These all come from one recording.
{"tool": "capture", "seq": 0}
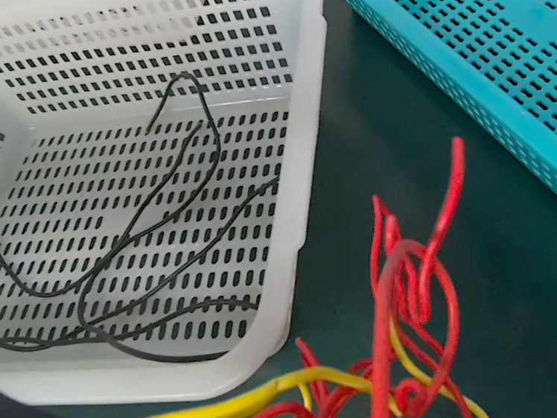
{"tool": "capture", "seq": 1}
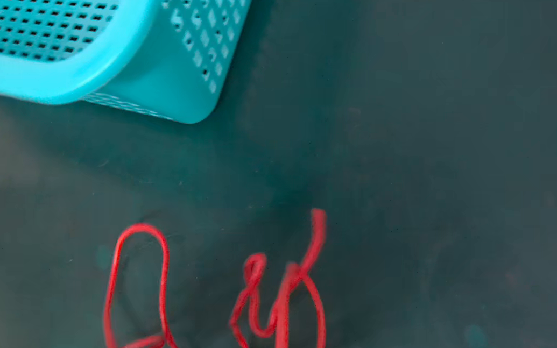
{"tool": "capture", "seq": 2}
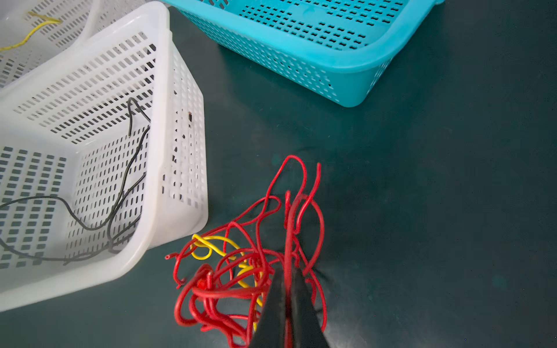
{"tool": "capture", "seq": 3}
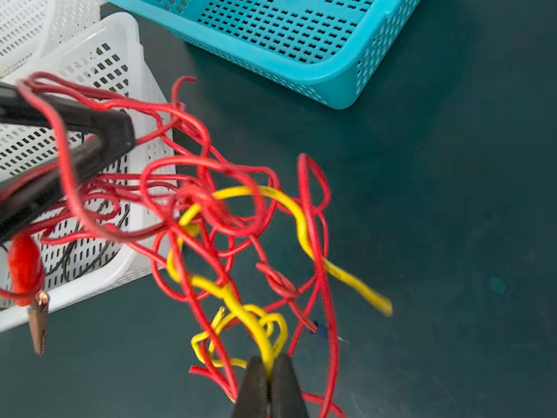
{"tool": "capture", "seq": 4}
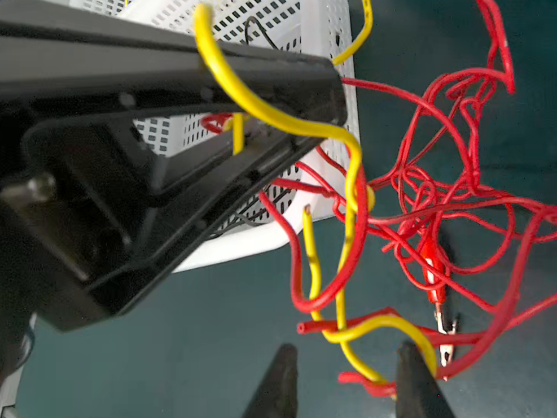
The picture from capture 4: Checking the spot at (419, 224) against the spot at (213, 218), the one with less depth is the spot at (213, 218).
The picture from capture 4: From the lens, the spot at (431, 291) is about 0.25 metres away.
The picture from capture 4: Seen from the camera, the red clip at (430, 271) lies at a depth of 0.24 metres.
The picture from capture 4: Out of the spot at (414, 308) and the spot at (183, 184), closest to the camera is the spot at (183, 184).
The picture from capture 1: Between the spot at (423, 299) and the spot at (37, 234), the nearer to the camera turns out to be the spot at (423, 299).
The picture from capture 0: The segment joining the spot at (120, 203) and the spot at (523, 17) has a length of 0.36 metres.
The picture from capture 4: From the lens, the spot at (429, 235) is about 0.25 metres away.
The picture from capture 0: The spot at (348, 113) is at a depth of 0.40 metres.
